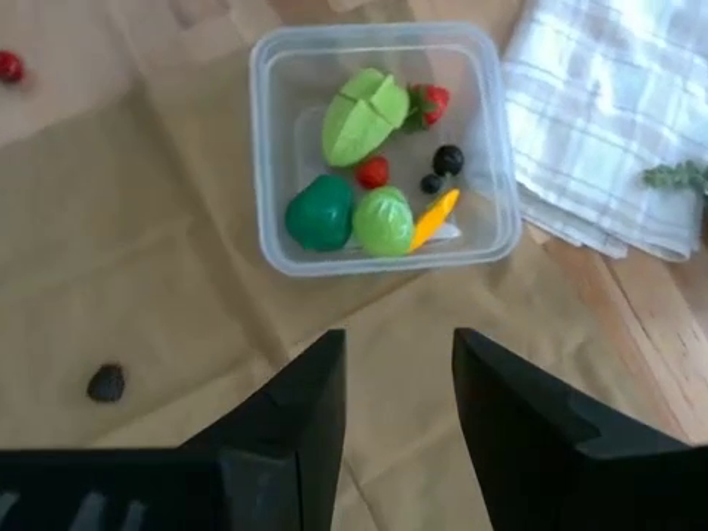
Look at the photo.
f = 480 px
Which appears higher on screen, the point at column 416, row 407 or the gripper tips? the gripper tips
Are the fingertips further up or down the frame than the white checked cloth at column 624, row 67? down
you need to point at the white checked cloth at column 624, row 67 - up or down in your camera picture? up
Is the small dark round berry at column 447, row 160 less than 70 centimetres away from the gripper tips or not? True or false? true
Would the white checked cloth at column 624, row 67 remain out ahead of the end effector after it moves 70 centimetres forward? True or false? false
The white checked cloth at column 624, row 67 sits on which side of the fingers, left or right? right
